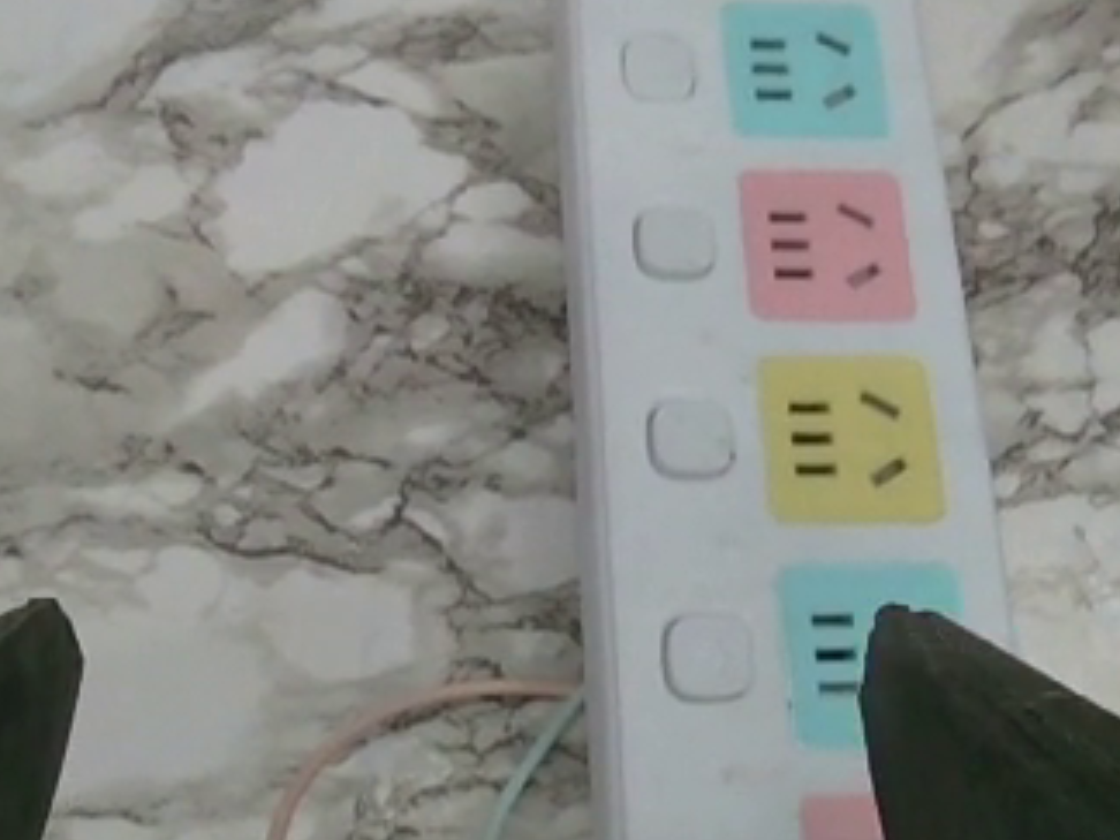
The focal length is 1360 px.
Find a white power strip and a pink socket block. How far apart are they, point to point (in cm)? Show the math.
White power strip: at (779, 423), depth ≈ 26.0 cm
Pink socket block: at (824, 233), depth ≈ 27.5 cm
Gap in the image plane ≈ 4.1 cm
Depth gap = 27.5 − 26.0 = 1.5 cm
Total distance = √(gap in the image plane² + depth gap²) = √(4.1² + 1.5²) = 4.4 cm
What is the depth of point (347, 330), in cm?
30.1
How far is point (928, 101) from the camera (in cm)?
28.8
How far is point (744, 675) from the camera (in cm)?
24.3
